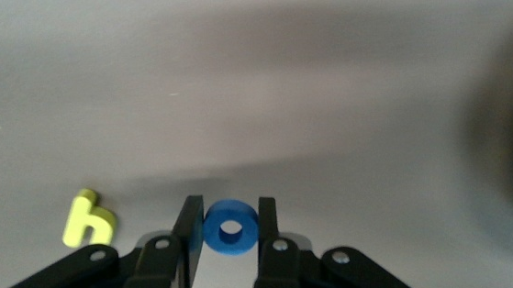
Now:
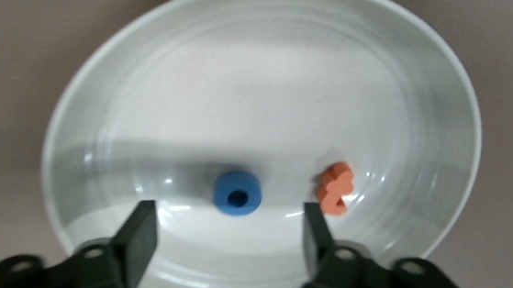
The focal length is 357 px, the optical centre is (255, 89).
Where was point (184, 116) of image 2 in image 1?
out of view
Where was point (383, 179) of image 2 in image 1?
out of view
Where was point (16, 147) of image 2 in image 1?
[449, 127]
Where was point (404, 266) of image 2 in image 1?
on the gripper
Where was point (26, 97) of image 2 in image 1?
[471, 75]
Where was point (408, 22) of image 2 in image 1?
out of view
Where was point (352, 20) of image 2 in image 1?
out of view
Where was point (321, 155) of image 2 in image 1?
out of view
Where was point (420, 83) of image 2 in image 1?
out of view
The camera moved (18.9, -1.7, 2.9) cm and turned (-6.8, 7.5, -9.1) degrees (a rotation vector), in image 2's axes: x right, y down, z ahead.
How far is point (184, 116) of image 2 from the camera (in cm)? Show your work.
Match in image 1: out of view, so can't triangulate
Depth ~ 16.6 cm
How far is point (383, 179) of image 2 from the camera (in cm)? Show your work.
Match in image 1: out of view, so can't triangulate
Depth ~ 19.3 cm
